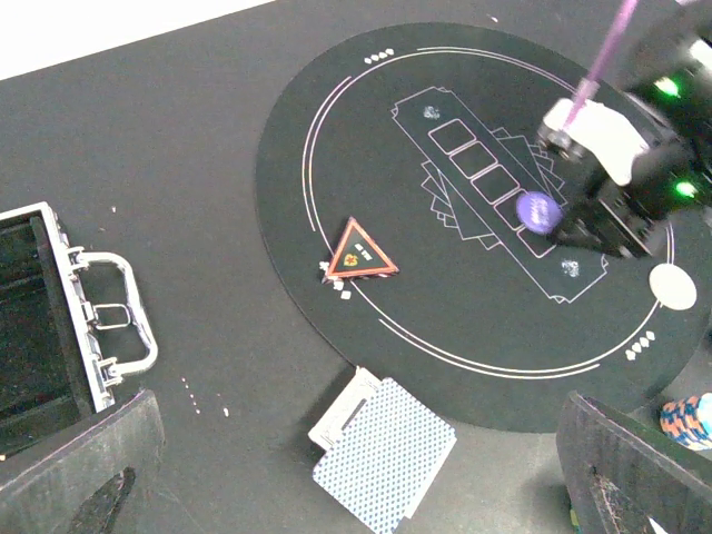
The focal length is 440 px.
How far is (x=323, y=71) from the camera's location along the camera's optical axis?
1.575ft

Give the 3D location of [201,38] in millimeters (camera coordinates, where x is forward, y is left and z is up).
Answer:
(474, 170, 254)

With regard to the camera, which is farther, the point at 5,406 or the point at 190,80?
the point at 190,80

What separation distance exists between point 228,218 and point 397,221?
0.156m

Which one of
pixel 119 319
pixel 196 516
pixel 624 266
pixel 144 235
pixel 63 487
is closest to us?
pixel 63 487

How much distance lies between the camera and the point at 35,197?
1.222 ft

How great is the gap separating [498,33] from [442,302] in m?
0.386

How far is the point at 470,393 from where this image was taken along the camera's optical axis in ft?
1.180

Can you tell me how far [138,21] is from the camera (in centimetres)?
44.9

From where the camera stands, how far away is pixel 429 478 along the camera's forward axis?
30.1cm

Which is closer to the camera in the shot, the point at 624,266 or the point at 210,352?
the point at 210,352

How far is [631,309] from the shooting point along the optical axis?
0.416m

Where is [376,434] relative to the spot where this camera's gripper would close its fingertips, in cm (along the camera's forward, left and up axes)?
(20.7, -1.3, -8.1)

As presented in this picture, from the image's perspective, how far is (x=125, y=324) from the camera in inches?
13.26

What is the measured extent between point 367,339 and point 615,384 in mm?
225

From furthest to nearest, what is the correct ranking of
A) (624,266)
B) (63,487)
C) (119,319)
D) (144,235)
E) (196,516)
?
(624,266) → (144,235) → (119,319) → (196,516) → (63,487)

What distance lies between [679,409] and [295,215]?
368 millimetres

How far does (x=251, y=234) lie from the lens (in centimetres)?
38.9

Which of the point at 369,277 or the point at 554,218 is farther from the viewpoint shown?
the point at 554,218

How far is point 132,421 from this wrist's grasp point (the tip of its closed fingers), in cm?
4.6

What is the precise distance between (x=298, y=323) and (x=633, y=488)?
1.016 feet

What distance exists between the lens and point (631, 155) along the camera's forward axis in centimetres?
34.2

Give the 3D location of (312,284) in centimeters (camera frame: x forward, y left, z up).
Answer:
(37.8, 3.9, -1.2)

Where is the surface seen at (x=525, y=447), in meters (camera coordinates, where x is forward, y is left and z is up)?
(0.351, -0.136, -0.144)

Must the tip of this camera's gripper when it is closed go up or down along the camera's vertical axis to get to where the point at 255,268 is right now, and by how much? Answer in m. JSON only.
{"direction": "up", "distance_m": 0.034}

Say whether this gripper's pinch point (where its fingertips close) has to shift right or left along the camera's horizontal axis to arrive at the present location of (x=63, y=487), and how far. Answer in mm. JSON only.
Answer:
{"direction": "left", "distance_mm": 44}

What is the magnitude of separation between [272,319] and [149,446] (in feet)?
0.894
